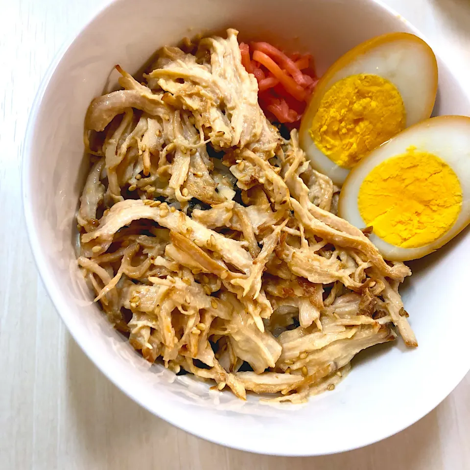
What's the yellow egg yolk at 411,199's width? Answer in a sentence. The physical width of the yellow egg yolk at 411,199 comes out to 0.030 m.
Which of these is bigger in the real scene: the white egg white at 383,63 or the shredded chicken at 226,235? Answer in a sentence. Of the white egg white at 383,63 and the shredded chicken at 226,235, the object with the longer maximum extent is the shredded chicken.
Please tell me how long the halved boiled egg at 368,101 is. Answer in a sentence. The longest visible dimension of the halved boiled egg at 368,101 is 0.054 m.
